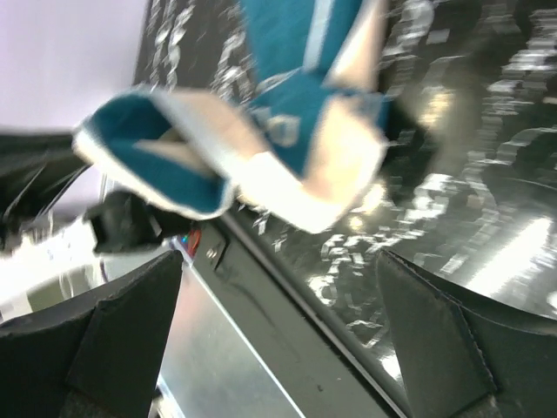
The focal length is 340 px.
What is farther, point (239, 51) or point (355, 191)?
point (239, 51)

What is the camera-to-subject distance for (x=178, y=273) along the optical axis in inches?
5.73

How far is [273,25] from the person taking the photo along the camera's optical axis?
0.373 meters

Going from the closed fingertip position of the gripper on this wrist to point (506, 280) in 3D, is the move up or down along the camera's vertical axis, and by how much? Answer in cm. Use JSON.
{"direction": "down", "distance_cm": 3.7}

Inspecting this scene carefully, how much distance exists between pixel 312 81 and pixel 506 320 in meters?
0.252

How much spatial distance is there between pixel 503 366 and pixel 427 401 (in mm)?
43

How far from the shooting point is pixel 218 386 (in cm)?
60.4

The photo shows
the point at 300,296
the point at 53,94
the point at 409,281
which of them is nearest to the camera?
the point at 409,281

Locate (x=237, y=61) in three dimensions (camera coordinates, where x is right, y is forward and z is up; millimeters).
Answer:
(-58, 438, 195)

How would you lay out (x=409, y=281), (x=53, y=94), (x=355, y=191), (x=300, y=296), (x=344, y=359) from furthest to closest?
(x=53, y=94), (x=300, y=296), (x=344, y=359), (x=355, y=191), (x=409, y=281)

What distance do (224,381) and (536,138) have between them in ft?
1.846

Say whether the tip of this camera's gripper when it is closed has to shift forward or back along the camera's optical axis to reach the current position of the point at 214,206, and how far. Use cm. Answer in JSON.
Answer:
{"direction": "forward", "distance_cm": 7.4}

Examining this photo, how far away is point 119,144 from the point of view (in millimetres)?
205

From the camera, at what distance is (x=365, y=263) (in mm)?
364

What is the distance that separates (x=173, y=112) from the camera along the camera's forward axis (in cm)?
21.1

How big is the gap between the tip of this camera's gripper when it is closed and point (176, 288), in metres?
0.044

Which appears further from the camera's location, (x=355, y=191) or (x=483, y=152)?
(x=483, y=152)

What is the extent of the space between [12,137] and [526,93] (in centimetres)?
35.6

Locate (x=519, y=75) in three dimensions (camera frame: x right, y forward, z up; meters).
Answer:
(0.175, 0.249, 0.102)

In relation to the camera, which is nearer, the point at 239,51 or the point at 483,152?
the point at 483,152

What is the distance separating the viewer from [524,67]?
0.807ft

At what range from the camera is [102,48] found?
59.6 centimetres

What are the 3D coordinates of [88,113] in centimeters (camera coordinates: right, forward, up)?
(-38.0, 66.3, 19.5)

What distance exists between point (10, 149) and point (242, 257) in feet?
1.058

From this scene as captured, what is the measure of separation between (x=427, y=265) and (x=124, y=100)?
0.940 ft

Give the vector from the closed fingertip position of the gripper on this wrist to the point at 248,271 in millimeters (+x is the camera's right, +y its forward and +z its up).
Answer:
(-46, 342, -65)

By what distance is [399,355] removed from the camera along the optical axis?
123 millimetres
